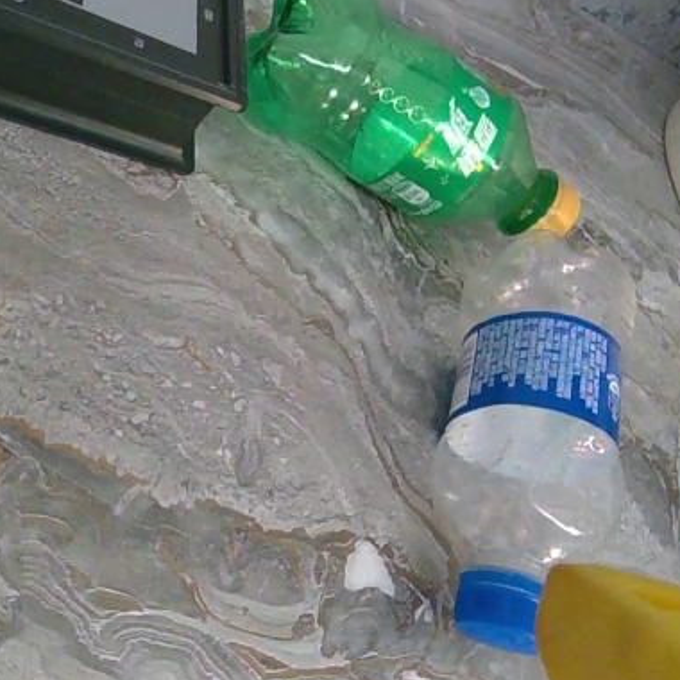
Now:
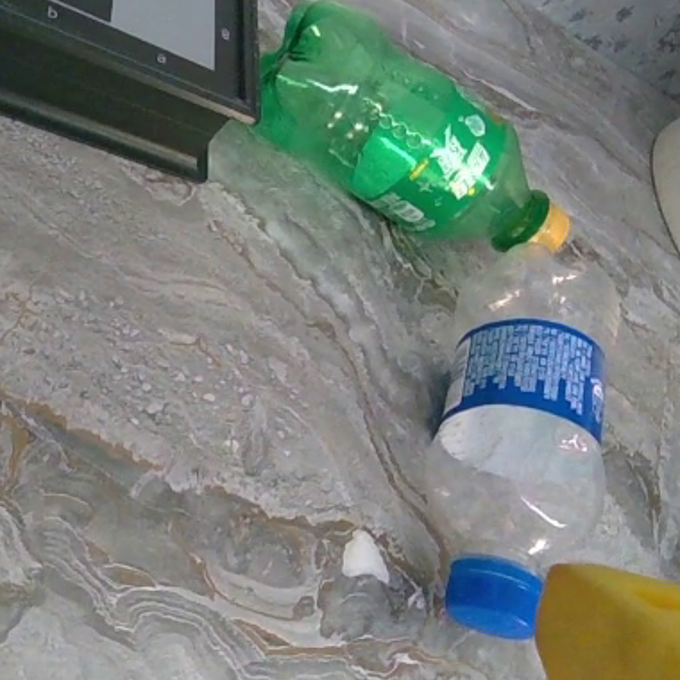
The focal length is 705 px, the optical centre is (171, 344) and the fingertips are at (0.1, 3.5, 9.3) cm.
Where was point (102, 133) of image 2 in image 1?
[79, 124]
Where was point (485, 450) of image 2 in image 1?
[495, 453]
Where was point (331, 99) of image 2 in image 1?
[325, 77]
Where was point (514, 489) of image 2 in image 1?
[526, 494]
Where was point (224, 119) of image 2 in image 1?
[209, 106]
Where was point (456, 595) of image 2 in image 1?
[466, 610]
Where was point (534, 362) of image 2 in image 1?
[545, 358]
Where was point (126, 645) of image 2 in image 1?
[111, 675]
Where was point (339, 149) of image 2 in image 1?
[335, 129]
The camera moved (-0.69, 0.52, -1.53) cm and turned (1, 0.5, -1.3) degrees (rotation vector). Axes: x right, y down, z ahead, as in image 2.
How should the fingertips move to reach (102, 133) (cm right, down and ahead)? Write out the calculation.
Match in image 1: (79, 124)
Lens distortion: small
Without the rotation = (79, 124) rotated by (-1, -0.5, 1.3) degrees = (78, 135)
Disparity in x = 78 - 102 = -24 px
Pixels from centre = 78 - 171 = -93 px
Depth = (focal length * move right - pixels from centre * move ahead) / disparity = (705 * (-0.69) - (-93) * (-1.53)) / (-24) = (-486.45 - 142.29) / (-24) = -628.74 / (-24) = 26.2 cm
Right of the camera = (x - centre x) * depth / focal length = (102 - 171) * 26.2 / 705 = -2.6 cm
Down from the camera = (y - centre y) * depth / focal length = (133 - 344) * 26.2 / 705 = -7.8 cm
From the fingertips = (right, down, depth) - fingertips = (-2.6, -7.8, 26.2) - (0.1, 3.5, 9.3) = (-2.7, -11.3, 16.9) cm
If I closed now, would that point be between the fingertips? no
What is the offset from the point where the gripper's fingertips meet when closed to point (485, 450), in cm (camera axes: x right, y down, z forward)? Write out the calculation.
Match in image 1: (495, 453)
Lens distortion: small
Without the rotation = (495, 453) rotated by (-1, -0.5, 1.3) degrees = (486, 472)
Disparity in y = 472 - 450 = 22 px
Pixels from centre = 472 - 344 = 128 px
Depth = (focal length * move down - pixels from centre * move ahead) / disparity = (705 * 0.52 - 128 * (-1.53)) / 22 = (366.6 - (-195.84)) / 22 = 562.44 / 22 = 25.6 cm
Right of the camera = (x - centre x) * depth / focal length = (485 - 171) * 25.6 / 705 = 11.4 cm
Down from the camera = (y - centre y) * depth / focal length = (450 - 344) * 25.6 / 705 = 3.8 cm
From the fingertips = (right, down, depth) - fingertips = (11.4, 3.8, 25.6) - (0.1, 3.5, 9.3) = (11.3, 0.3, 16.3) cm
If I closed now, would that point be between the fingertips? no
